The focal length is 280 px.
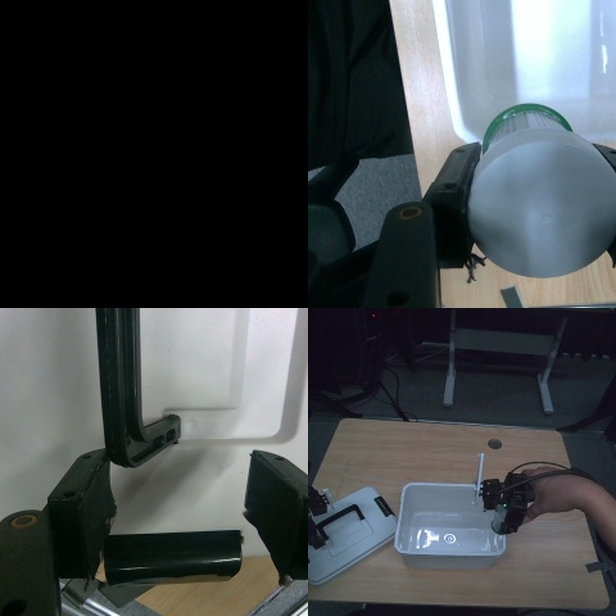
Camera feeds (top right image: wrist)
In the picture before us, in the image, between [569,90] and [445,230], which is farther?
[569,90]

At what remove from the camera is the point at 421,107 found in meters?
0.301

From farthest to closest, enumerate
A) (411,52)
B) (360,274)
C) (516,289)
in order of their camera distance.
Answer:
1. (516,289)
2. (411,52)
3. (360,274)

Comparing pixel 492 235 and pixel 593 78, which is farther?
pixel 593 78

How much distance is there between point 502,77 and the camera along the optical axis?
0.907 feet

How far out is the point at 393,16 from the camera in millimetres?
275

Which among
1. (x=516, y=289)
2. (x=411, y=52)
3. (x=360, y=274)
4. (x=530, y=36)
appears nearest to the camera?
(x=360, y=274)

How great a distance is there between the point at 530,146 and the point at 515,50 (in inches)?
8.75

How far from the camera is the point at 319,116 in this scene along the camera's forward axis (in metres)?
0.336

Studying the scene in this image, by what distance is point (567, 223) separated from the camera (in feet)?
0.238

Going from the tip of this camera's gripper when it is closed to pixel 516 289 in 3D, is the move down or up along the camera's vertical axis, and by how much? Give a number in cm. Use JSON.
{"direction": "down", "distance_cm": 17.4}

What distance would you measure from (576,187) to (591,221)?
0.011 m

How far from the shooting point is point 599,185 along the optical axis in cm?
7.0

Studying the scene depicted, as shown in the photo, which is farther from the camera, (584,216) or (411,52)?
(411,52)

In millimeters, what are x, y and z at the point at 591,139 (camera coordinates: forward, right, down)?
(282, 138, -16)

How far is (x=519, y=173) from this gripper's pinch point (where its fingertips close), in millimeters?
39

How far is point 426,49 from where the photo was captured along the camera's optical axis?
281 millimetres

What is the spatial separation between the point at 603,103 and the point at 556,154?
9.46 inches

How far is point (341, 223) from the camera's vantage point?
356mm

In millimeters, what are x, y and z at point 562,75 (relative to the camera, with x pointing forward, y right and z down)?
(267, 101, -79)

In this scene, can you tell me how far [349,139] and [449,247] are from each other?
315 millimetres

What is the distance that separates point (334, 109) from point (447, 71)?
148 mm

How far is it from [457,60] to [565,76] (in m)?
0.107

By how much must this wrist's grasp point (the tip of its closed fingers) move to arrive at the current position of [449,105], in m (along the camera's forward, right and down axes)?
(0.172, -0.038, -0.054)

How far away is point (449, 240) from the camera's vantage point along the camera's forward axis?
3.14 inches

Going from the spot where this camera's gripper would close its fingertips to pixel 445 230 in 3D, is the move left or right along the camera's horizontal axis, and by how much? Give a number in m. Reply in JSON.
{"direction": "left", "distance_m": 0.031}

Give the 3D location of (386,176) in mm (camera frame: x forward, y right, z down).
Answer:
(1019, -253, 78)
